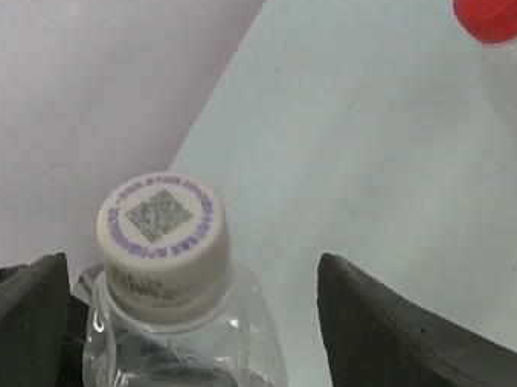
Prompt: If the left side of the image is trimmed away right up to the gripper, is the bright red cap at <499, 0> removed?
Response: No.

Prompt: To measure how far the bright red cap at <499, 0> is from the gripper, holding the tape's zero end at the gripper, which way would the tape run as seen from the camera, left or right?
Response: Right.

